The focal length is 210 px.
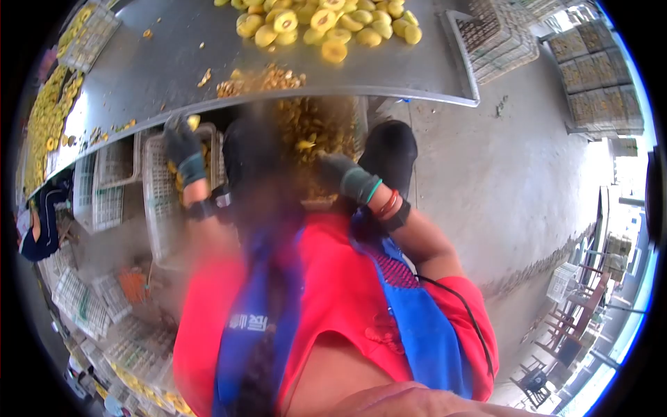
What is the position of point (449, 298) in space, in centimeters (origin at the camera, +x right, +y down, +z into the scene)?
(15.2, 13.2, 23.7)

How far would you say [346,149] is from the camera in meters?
0.784

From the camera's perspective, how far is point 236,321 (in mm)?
184

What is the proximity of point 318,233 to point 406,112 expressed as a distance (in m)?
0.821

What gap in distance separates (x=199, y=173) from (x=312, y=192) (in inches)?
19.35

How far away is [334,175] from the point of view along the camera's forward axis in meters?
0.395

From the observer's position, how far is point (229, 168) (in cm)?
44.9

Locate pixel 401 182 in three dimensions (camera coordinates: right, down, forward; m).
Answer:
(0.151, -0.042, 0.481)

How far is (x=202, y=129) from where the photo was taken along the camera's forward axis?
0.587 metres

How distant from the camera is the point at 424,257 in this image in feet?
1.213

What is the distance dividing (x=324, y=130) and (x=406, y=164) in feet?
1.174

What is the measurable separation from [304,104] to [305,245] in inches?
22.21

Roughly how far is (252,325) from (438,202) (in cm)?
100.7

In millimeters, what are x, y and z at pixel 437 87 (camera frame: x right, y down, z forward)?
(304, -340, 529)

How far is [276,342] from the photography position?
0.540 feet

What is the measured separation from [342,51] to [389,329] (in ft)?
1.958

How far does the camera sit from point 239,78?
46.1cm

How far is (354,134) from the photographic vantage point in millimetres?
761
